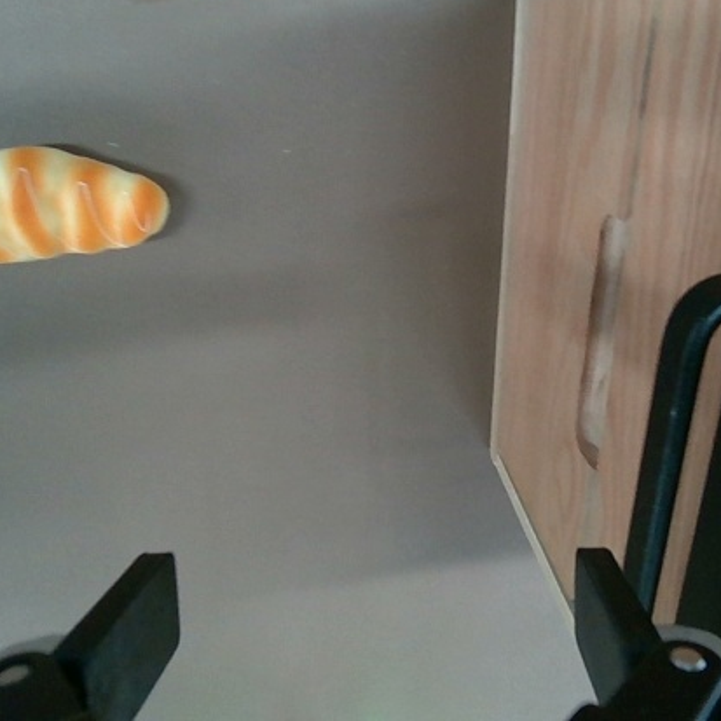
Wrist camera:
Operator: I'm trying to aim at the orange striped toy bread — tell me the sideways and up/down shift.
Options: left by 19.8 cm, up by 7.6 cm | left by 19.8 cm, down by 7.6 cm | right by 19.8 cm, down by 7.6 cm | right by 19.8 cm, up by 7.6 cm
Robot: left by 19.8 cm, up by 7.6 cm
Operator: What's the remaining forward stroke to the orange striped toy bread?
Options: 20.6 cm | 10.5 cm
Robot: 20.6 cm
